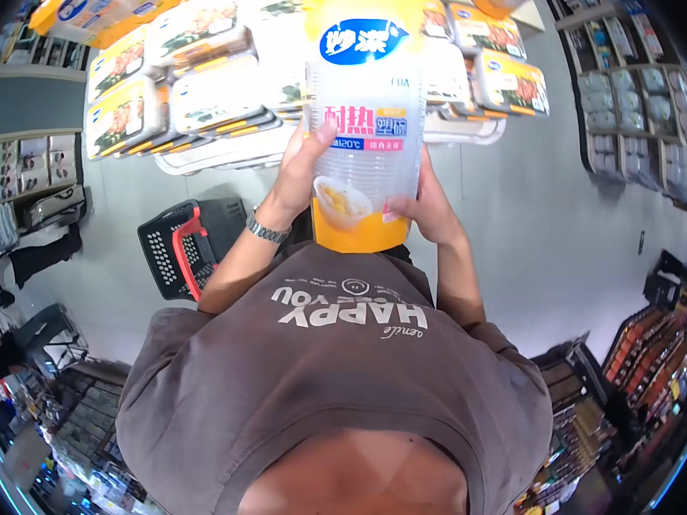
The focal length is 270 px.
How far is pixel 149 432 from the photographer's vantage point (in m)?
0.129

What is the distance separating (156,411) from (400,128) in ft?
1.035

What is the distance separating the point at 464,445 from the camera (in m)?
0.134

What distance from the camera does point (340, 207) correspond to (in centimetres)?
25.7

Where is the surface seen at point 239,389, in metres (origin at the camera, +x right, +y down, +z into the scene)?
(-0.075, 0.096, 0.164)

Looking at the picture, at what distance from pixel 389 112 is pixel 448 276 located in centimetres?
25.3

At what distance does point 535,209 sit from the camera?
186.7cm

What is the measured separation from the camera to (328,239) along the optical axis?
0.949 feet

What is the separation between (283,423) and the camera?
0.142m

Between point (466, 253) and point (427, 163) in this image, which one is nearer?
point (427, 163)

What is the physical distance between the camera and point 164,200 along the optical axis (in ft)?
5.480

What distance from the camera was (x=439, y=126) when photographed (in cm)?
61.2

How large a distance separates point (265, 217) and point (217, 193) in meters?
1.445

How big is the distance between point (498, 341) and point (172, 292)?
1405 millimetres

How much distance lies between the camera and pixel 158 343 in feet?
0.850

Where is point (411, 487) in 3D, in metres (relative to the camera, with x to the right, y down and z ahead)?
(0.046, 0.148, 0.118)

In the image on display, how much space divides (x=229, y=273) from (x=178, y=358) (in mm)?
168

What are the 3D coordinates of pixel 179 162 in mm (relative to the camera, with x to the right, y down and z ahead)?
(-470, -281, 622)

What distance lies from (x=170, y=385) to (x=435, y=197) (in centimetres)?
32.5
